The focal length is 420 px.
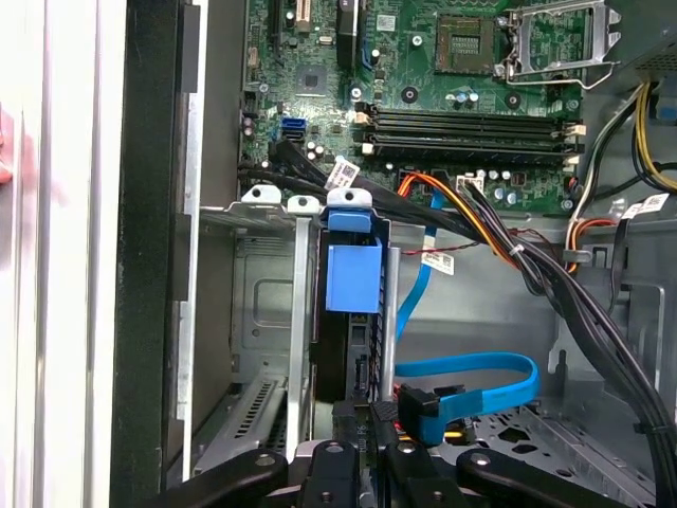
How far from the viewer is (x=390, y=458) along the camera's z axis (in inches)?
4.28

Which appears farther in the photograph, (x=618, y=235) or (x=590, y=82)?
(x=590, y=82)

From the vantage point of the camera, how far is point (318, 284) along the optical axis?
0.168 meters

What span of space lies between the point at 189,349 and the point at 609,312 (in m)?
0.224

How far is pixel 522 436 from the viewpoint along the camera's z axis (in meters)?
0.275

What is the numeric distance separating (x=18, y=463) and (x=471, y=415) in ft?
1.177

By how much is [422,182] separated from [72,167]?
0.267 meters

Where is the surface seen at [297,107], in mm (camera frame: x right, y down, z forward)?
(-28, -109, 302)

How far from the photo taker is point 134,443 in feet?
0.491

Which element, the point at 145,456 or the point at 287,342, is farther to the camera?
the point at 287,342

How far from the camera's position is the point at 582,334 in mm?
208

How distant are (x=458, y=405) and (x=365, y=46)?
0.252m

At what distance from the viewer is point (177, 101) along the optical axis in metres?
0.149

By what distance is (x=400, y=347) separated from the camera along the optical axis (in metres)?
0.325

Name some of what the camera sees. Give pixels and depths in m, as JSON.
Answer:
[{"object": "drive cage", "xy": [266, 319], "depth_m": 0.318}]

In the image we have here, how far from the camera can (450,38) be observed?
0.990ft

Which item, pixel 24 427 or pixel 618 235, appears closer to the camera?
pixel 618 235

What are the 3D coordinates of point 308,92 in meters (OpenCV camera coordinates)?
(-0.020, -0.120, 0.303)
